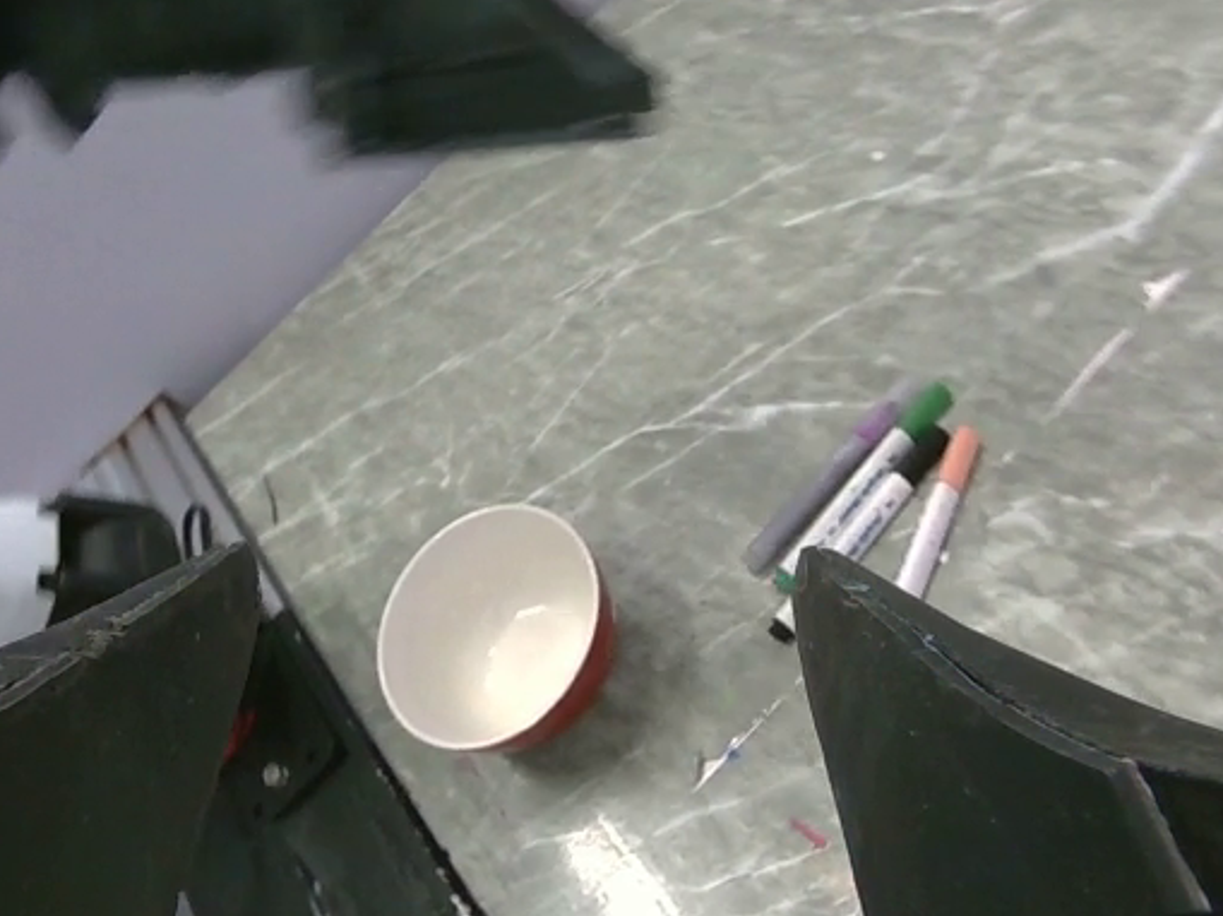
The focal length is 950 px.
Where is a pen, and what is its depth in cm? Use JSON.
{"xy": [794, 518], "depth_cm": 45.1}
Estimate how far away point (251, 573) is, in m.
0.15
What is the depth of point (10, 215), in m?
0.64
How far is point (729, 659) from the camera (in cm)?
43.1
